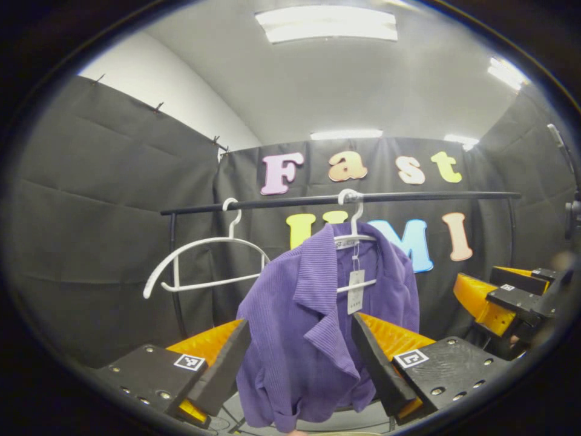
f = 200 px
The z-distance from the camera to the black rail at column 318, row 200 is 37.7 cm.
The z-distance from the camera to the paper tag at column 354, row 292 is 34.3 cm.
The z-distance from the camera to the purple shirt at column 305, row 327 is 25.2 cm.
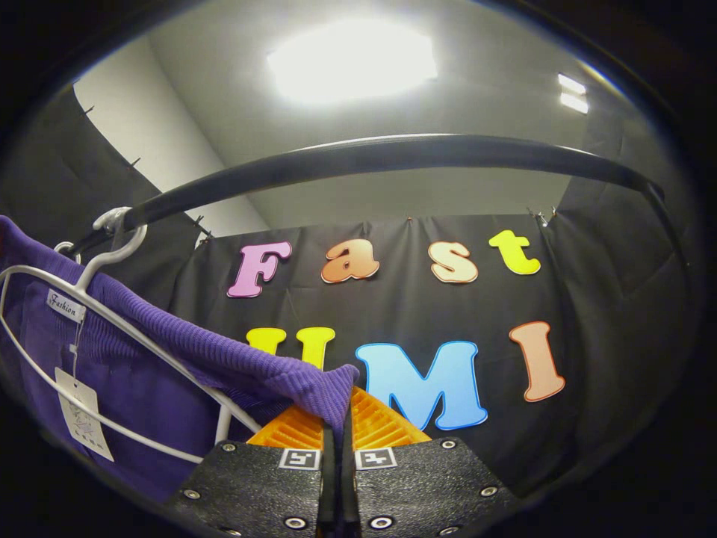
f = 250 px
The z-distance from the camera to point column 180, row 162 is 161.1 cm.
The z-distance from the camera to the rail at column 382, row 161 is 9.2 cm.
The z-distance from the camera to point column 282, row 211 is 259.2 cm.
